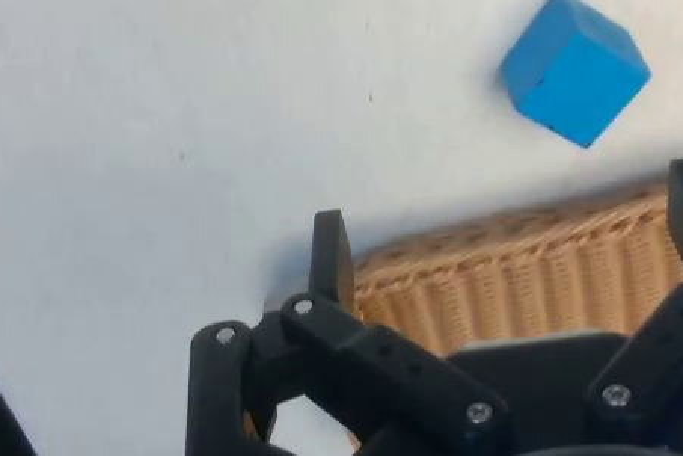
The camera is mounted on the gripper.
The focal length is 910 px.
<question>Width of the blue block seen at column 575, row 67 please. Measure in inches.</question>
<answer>2.5 inches</answer>
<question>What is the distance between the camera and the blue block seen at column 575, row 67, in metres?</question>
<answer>0.449 metres</answer>
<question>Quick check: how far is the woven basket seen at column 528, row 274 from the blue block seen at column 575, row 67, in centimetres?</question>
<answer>16.7 centimetres</answer>
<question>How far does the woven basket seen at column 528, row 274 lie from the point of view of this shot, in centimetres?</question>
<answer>58.8 centimetres</answer>
